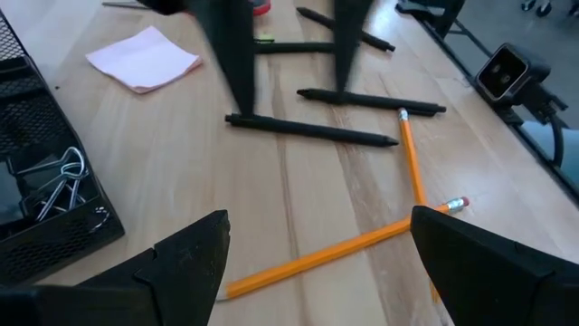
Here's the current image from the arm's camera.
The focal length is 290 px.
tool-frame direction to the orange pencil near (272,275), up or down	down
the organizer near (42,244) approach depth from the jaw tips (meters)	0.019
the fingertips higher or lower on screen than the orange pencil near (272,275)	higher
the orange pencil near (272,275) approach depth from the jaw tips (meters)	0.034
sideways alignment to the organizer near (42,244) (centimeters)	12.7 left
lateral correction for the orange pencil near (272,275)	left
